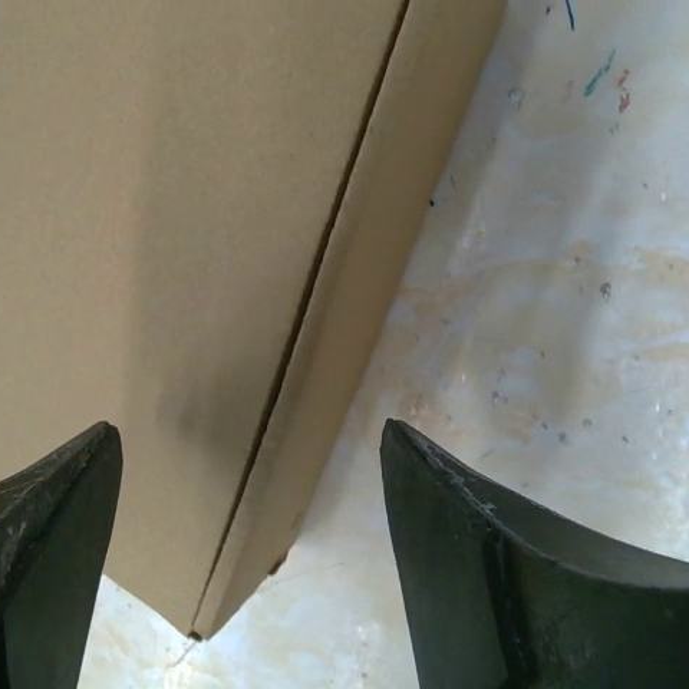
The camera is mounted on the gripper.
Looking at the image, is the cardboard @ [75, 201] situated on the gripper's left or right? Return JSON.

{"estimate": "left"}

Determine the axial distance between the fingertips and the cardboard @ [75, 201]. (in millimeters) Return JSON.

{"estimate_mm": 52}

